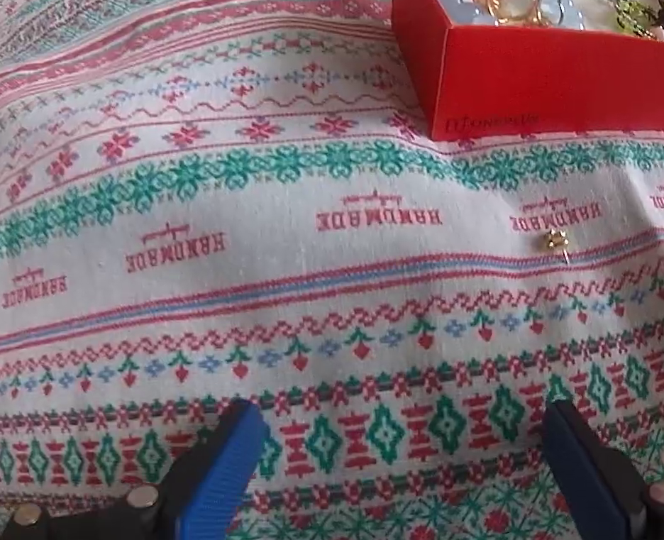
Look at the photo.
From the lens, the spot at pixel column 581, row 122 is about 0.16 m away.
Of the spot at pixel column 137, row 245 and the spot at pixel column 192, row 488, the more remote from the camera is the spot at pixel column 137, row 245.
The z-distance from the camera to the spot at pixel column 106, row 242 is 0.15 m.
